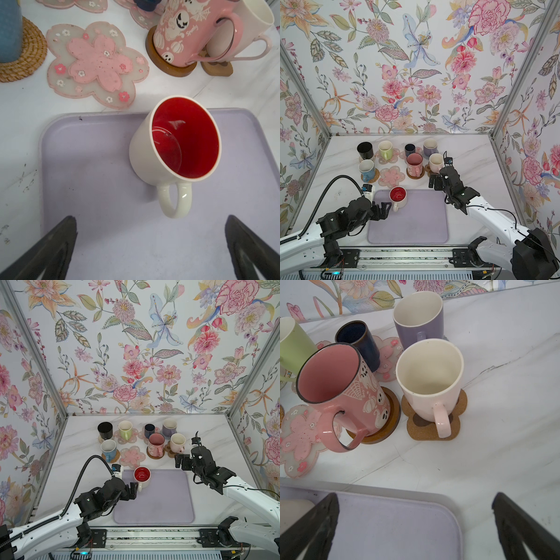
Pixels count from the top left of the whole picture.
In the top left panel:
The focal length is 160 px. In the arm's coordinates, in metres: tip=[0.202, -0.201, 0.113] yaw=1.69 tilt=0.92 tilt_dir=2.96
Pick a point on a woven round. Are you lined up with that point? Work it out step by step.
Woven round: at (14, 65)
Spot straight below the gripper: (117, 217)
Gap right in the image: about -0.138 m
Gap up in the image: about 0.162 m
Image right, in the arm's axes = (cos(yaw), sin(yaw)) = (cos(1.69), sin(1.69)) = (-0.119, 0.993)
Image up, in the arm's axes = (-sin(yaw), cos(yaw)) = (-0.993, -0.119)
Move = gap right * image right + gap up * image up = -0.138 * (-0.119, 0.993) + 0.162 * (-0.993, -0.119) = (-0.144, -0.156) m
Target = tip + move = (0.202, -0.201) + (-0.144, -0.156) = (0.058, -0.357) m
Length of the move = sqrt((-0.144)^2 + (-0.156)^2) = 0.212 m
Lined up (within 0.02 m)? 0.212 >= 0.02, so no
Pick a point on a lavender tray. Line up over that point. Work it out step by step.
Lavender tray: at (94, 174)
Spot straight below the gripper: (117, 217)
Gap right in the image: about -0.031 m
Gap up in the image: about 0.045 m
Image right, in the arm's axes = (cos(yaw), sin(yaw)) = (cos(1.69), sin(1.69)) = (-0.119, 0.993)
Image up, in the arm's axes = (-sin(yaw), cos(yaw)) = (-0.993, -0.119)
Move = gap right * image right + gap up * image up = -0.031 * (-0.119, 0.993) + 0.045 * (-0.993, -0.119) = (-0.041, -0.036) m
Target = tip + move = (0.202, -0.201) + (-0.041, -0.036) = (0.161, -0.237) m
Length of the move = sqrt((-0.041)^2 + (-0.036)^2) = 0.055 m
Lined up before the move (within 0.02 m)? 0.055 >= 0.02, so no
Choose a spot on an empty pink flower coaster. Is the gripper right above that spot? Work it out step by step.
Empty pink flower coaster: at (96, 63)
Spot straight below the gripper: (117, 217)
Gap right in the image: about -0.046 m
Gap up in the image: about 0.201 m
Image right, in the arm's axes = (cos(yaw), sin(yaw)) = (cos(1.69), sin(1.69)) = (-0.119, 0.993)
Image up, in the arm's axes = (-sin(yaw), cos(yaw)) = (-0.993, -0.119)
Move = gap right * image right + gap up * image up = -0.046 * (-0.119, 0.993) + 0.201 * (-0.993, -0.119) = (-0.194, -0.070) m
Target = tip + move = (0.202, -0.201) + (-0.194, -0.070) = (0.008, -0.271) m
Length of the move = sqrt((-0.194)^2 + (-0.070)^2) = 0.206 m
Lined up (within 0.02 m)? 0.206 >= 0.02, so no
